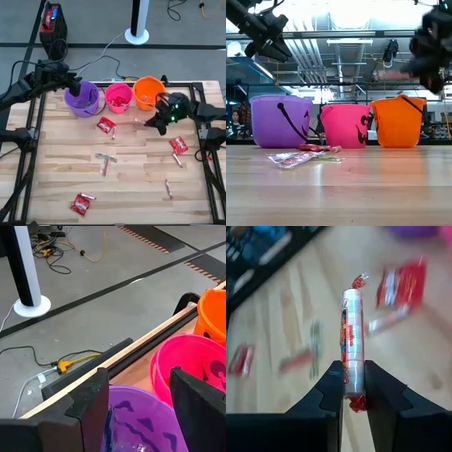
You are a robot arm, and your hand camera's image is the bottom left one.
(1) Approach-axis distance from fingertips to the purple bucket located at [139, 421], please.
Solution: 14.2 centimeters ahead.
